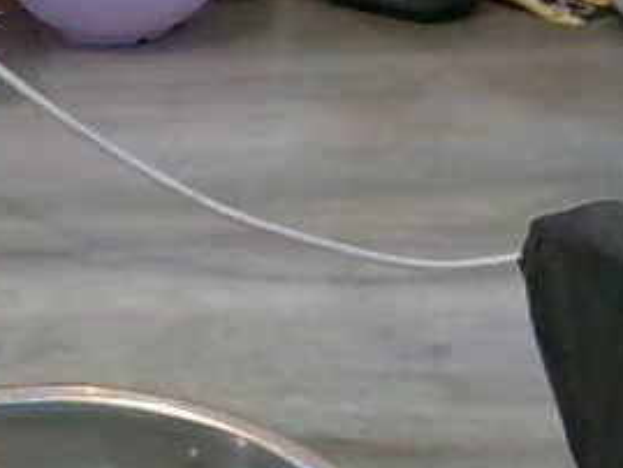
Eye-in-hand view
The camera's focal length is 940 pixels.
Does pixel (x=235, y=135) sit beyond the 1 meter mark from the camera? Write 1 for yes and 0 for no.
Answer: 0
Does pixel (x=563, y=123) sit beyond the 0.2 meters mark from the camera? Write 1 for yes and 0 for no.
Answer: 1
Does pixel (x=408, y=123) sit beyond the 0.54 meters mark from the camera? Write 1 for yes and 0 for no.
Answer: 0
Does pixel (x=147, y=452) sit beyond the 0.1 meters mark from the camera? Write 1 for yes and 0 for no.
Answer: 1
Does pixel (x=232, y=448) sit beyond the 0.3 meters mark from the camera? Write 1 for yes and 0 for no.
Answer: 0
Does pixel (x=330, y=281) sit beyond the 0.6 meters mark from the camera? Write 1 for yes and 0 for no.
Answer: 0
